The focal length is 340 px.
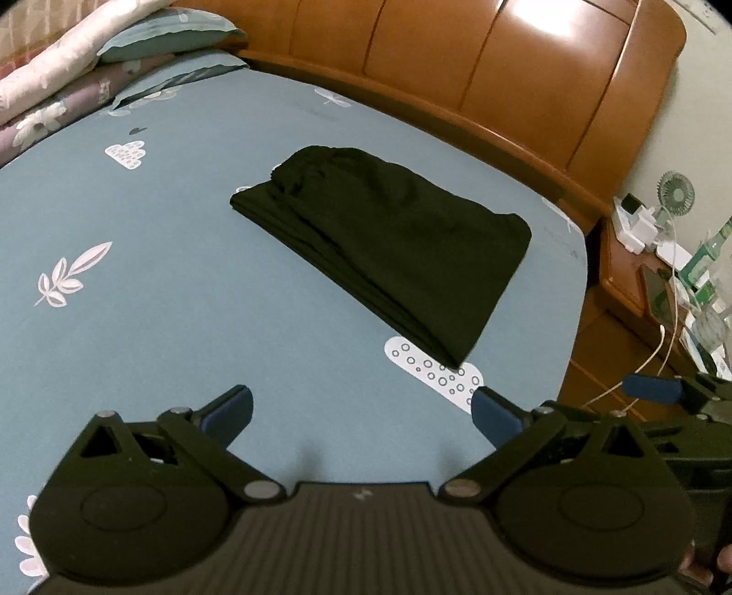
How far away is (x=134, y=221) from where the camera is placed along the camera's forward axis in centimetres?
35.7

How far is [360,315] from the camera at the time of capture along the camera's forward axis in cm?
34.7

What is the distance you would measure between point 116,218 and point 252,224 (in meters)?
0.197

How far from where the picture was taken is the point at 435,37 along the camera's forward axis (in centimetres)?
54.1

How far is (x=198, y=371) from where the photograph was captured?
0.270 meters

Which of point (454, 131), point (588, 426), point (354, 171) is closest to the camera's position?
point (588, 426)

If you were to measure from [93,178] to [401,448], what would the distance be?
0.591 meters

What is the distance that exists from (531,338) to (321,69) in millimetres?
794

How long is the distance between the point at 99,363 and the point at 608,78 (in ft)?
2.864

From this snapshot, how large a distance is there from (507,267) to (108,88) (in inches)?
39.66

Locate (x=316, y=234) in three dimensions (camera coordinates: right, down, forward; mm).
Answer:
(-50, -81, 372)

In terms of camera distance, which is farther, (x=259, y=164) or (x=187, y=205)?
(x=259, y=164)

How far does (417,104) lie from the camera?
648 millimetres

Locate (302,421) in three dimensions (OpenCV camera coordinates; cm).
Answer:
(-4.8, 9.4, 26.7)

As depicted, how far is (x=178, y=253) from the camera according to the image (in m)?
0.342

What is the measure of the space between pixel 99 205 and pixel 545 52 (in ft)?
2.659

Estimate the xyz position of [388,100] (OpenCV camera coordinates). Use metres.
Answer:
(0.064, -0.483, 0.689)

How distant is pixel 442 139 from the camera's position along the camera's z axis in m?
0.677

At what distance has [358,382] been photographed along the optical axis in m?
0.301

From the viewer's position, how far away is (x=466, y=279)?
385mm

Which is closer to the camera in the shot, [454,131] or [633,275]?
[633,275]

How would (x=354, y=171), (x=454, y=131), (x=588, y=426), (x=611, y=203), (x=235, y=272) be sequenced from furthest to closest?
(x=454, y=131)
(x=611, y=203)
(x=354, y=171)
(x=235, y=272)
(x=588, y=426)

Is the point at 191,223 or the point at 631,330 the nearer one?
the point at 191,223
